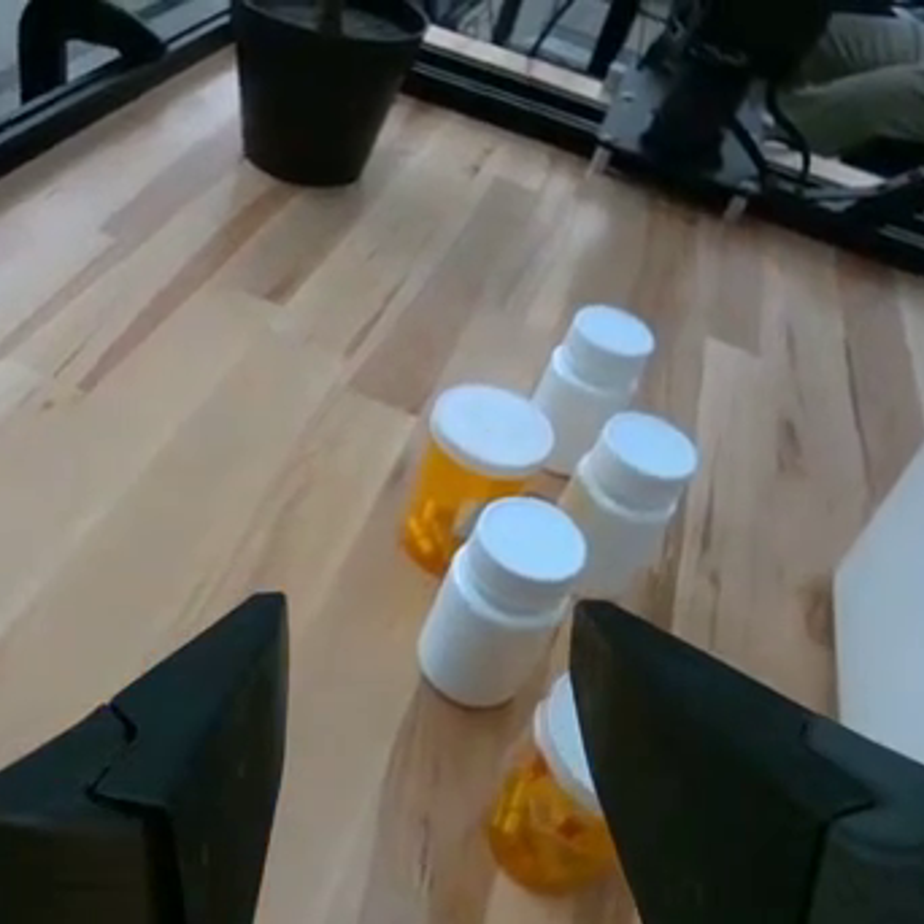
To bring the dark pot at pixel (317, 79) to the middle of the view, should the viewport pan right or left?
left

To drag a selection box from the center of the white cap at pixel (493, 430) to the center of the bottle at pixel (498, 609) in top-origin pixel coordinates, would the y displacement be positive or negative?
positive

